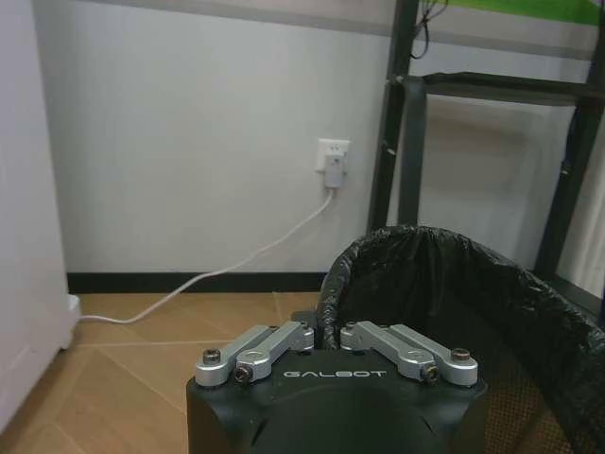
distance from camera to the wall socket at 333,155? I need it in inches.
I'd say 38.0 inches.

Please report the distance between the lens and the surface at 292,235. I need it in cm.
It's roughly 104.0 centimetres from the lens.

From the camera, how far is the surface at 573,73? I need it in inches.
Roughly 40.6 inches.

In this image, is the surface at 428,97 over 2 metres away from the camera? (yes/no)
No.

